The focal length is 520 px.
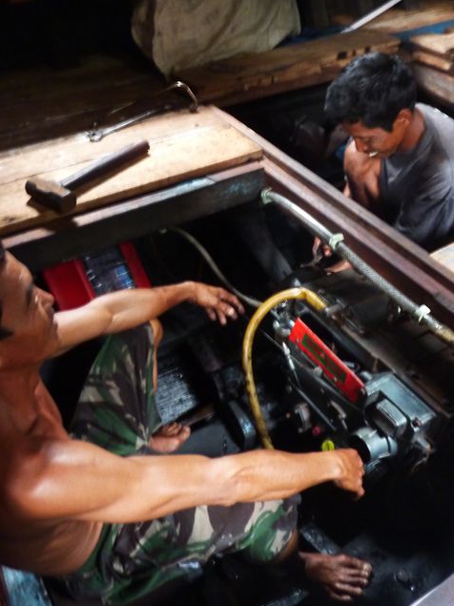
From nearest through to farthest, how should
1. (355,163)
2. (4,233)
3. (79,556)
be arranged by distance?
(79,556) < (4,233) < (355,163)

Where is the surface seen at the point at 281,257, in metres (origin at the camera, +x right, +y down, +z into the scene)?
(0.33, -0.27, 3.07)

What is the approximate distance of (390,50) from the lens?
137 inches

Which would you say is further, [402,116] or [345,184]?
[345,184]

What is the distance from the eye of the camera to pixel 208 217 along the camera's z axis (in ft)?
11.2

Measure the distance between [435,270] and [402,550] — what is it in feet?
4.29

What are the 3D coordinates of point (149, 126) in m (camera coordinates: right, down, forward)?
(-0.41, -0.92, 2.71)

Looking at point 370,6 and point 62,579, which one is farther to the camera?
point 370,6

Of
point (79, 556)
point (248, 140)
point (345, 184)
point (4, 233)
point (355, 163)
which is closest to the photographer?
point (79, 556)

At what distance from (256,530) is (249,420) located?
24.1 inches

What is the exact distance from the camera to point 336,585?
2103mm

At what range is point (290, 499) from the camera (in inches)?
78.2

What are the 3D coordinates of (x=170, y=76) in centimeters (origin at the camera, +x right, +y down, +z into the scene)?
(-36, -142, 326)

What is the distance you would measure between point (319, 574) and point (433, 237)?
1.68 meters

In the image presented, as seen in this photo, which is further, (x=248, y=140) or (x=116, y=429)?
(x=248, y=140)

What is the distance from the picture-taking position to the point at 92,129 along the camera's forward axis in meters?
2.71

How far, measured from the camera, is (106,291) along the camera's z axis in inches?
110

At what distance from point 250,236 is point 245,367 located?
116cm

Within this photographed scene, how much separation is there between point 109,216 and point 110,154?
0.41m

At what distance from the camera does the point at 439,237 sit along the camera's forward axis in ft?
8.67

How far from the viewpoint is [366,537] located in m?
2.32

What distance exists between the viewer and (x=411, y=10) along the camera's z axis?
4.10 metres

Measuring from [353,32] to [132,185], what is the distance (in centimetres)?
247
